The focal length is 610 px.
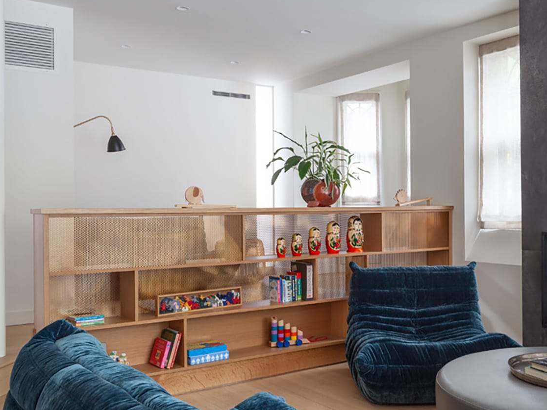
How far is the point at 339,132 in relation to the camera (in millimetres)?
7285

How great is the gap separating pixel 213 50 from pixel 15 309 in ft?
9.49

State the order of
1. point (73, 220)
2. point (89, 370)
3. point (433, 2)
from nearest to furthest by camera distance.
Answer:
point (89, 370) → point (73, 220) → point (433, 2)

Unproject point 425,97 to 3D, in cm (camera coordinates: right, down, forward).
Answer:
(135, -96, 531)

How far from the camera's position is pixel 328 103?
7280mm

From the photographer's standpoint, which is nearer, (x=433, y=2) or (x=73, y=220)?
(x=73, y=220)

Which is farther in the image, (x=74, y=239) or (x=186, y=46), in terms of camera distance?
(x=186, y=46)

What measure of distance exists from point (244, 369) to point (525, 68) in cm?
289

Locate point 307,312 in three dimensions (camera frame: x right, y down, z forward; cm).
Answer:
(27, 82, 463)

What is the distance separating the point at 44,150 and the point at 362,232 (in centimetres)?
242

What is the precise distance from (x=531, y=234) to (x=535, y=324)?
636 millimetres

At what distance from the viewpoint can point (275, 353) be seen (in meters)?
4.22

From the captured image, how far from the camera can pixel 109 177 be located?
663 cm

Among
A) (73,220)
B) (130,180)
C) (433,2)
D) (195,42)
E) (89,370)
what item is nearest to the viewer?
(89,370)

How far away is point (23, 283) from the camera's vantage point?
4.65 meters

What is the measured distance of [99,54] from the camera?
614 cm

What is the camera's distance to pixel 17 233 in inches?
181

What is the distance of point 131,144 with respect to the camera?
675cm

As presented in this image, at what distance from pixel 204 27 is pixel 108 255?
7.80ft

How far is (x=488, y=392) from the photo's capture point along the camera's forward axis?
211 cm

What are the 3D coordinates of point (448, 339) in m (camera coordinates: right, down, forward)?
(1.10, 0.84, 3.67)

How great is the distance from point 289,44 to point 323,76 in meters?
1.07

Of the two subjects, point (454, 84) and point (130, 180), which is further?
point (130, 180)
